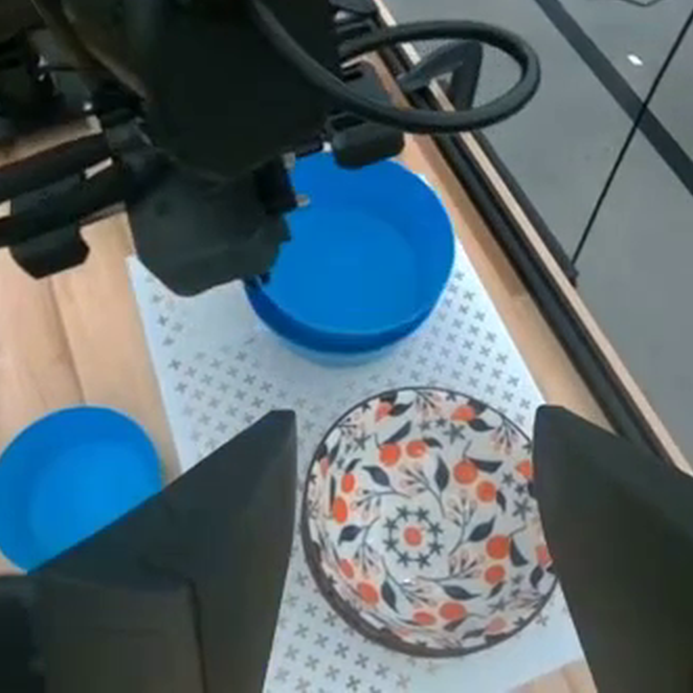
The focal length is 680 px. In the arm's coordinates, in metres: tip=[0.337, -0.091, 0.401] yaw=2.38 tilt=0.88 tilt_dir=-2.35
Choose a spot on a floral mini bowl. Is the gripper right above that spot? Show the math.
Floral mini bowl: pixel (430, 560)
Going straight down, the gripper lands at: (367, 605)
Gap right in the image: about 0.033 m
Gap up in the image: about 0.026 m
Image right, in the arm's axes = (cos(yaw), sin(yaw)) = (cos(2.38), sin(2.38)) = (-0.724, 0.690)
Image up, in the arm's axes = (-sin(yaw), cos(yaw)) = (-0.690, -0.724)
Move = gap right * image right + gap up * image up = 0.033 * (-0.724, 0.690) + 0.026 * (-0.690, -0.724) = (-0.042, 0.004) m
Goal = tip + move = (0.337, -0.091) + (-0.042, 0.004) = (0.295, -0.087) m
Distance to move = sqrt((-0.042)^2 + 0.004^2) = 0.042 m
Lined up (within 0.02 m)? 0.042 >= 0.02, so no
